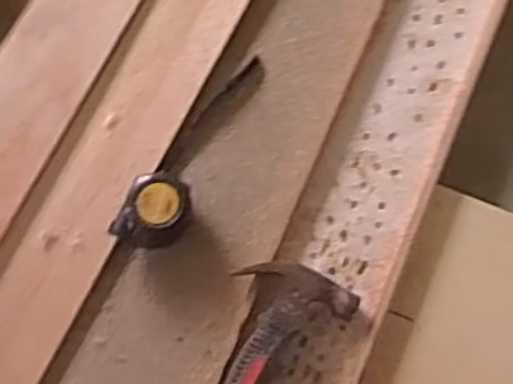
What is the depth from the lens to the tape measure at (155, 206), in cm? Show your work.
Opposite edges: (110, 224), (188, 223)
Real size across the line of sight ≈ 6.8 cm
Apparent size = √((188 - 110)² + (224 - 223)²) = 78 px
Focal length ≈ 770 px
Depth = focal length × real size / apparent size = 770 × 6.8 / 78 = 67.1 cm
